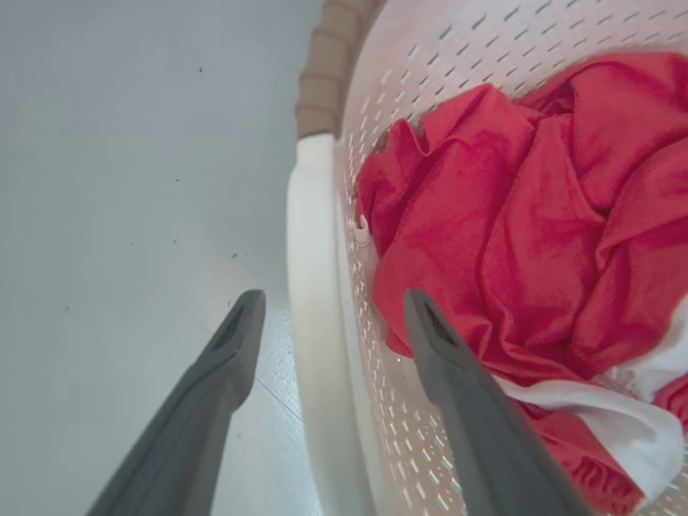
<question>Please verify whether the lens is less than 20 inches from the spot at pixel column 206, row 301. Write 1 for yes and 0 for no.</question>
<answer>1</answer>
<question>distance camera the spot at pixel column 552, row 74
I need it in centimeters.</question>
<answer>About 18.0 centimeters.</answer>
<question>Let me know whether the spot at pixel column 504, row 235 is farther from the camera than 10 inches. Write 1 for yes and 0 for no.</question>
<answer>0</answer>
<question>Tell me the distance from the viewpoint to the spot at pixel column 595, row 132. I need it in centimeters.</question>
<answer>About 16.2 centimeters.</answer>
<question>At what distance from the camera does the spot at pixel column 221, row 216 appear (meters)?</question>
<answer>Roughly 0.229 meters.</answer>
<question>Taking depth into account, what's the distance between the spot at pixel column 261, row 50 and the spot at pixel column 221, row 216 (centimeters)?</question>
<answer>They're about 11.0 centimeters apart.</answer>
